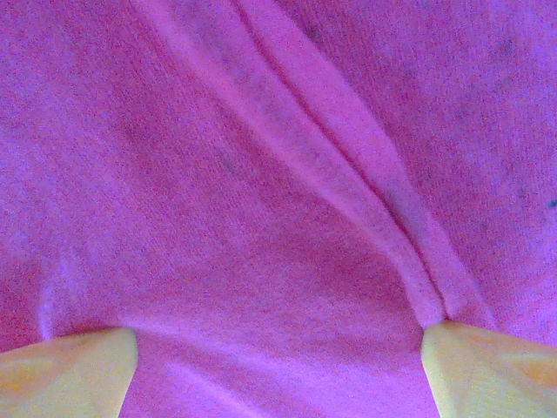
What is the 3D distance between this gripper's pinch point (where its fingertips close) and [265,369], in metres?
0.01

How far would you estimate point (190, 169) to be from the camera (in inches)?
2.79

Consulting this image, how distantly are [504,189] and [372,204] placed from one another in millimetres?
29

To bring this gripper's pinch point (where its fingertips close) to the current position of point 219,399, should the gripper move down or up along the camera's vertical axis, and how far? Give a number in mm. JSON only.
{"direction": "down", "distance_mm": 21}

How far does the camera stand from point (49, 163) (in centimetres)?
7.0

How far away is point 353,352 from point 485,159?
0.190 ft

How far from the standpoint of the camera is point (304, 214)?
7.6 cm

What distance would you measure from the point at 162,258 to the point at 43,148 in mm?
33

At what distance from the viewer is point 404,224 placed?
0.255ft

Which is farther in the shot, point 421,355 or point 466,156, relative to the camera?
point 421,355

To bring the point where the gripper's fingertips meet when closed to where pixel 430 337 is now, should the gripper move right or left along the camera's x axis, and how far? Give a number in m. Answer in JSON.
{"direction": "right", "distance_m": 0.040}

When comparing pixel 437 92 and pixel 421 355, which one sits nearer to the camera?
pixel 437 92

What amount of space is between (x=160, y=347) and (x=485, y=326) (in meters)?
0.09

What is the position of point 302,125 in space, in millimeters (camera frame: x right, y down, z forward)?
(6, -16, 65)

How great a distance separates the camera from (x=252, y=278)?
0.08 m

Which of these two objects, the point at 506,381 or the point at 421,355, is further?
the point at 421,355

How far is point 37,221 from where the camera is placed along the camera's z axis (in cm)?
7.5

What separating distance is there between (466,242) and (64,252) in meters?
0.09

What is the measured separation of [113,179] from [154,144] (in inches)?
0.49

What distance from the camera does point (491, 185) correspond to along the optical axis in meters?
0.07

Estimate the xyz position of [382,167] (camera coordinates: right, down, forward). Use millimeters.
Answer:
(23, -9, 71)

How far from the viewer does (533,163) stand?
7.1 centimetres

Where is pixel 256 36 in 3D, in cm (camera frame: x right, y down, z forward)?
(-0.3, -3.1, 6.0)

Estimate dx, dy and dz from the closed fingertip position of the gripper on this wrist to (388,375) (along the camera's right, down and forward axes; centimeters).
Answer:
(3.2, 1.2, 0.4)

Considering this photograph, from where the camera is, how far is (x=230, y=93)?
0.06 m
